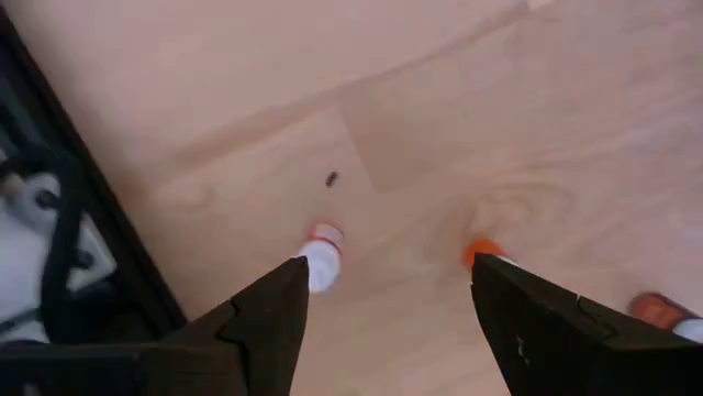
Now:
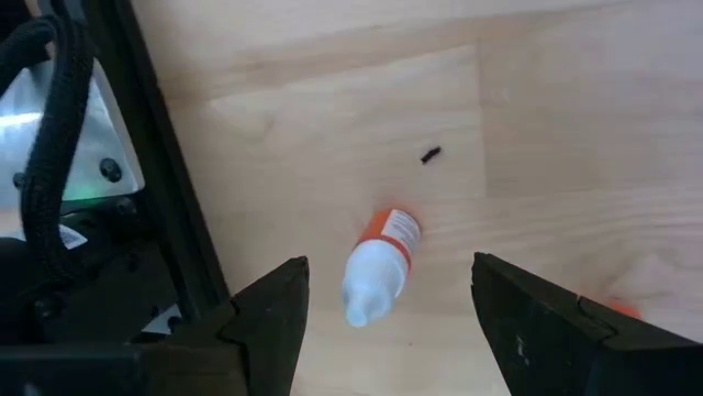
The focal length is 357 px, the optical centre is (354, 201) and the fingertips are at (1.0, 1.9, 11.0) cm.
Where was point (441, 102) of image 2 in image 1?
[326, 144]
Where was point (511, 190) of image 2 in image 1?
[391, 185]
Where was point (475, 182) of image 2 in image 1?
[366, 187]
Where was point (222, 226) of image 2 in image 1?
[189, 284]
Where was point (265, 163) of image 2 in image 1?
[212, 223]
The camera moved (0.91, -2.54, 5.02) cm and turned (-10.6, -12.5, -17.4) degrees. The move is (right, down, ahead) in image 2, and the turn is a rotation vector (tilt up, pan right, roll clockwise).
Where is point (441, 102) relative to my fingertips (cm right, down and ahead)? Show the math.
Same point in image 1: (326, 144)
Lens distortion: small
Without the rotation = (326, 144) rotated by (10.6, 12.5, 17.4) degrees = (434, 79)
Parallax in y = 79 − 102 = -23 px
Pixels from centre = 79 − 201 = -122 px
Depth = (focal length × move down − pixels from centre × move ahead) / parallax = (357 × (-2.54) − (-122) × 5.02) / (-23) = (-906.78 − (-612.44)) / (-23) = -294.34 / (-23) = 12.8 cm
Right of the camera = (x − centre x) × depth / focal length = (441 − 354) × 12.8 / 357 = 3.1 cm
Down from the camera = (y − centre y) × depth / focal length = (102 − 201) × 12.8 / 357 = -3.5 cm
From the fingertips = (right, down, depth) − fingertips = (3.1, -3.5, 12.8) − (1.0, 1.9, 11.0) = (2.1, -5.4, 1.8) cm
Would the fingertips close on that exact spot? no
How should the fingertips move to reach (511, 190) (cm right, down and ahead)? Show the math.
Same point in image 1: (391, 185)
Lens distortion: small
Without the rotation = (391, 185) rotated by (10.6, 12.5, 17.4) degrees = (488, 141)
Parallax in y = 141 − 190 = -49 px
Pixels from centre = 141 − 201 = -60 px
Depth = (focal length × move down − pixels from centre × move ahead) / parallax = (357 × (-2.54) − (-60) × 5.02) / (-49) = (-906.78 − (-301.2)) / (-49) = -605.58 / (-49) = 12.4 cm
Right of the camera = (x − centre x) × depth / focal length = (511 − 354) × 12.4 / 357 = 5.5 cm
Down from the camera = (y − centre y) × depth / focal length = (190 − 201) × 12.4 / 357 = -0.4 cm
From the fingertips = (right, down, depth) − fingertips = (5.5, -0.4, 12.4) − (1.0, 1.9, 11.0) = (4.5, -2.3, 1.4) cm
Would the fingertips close on that exact spot? no
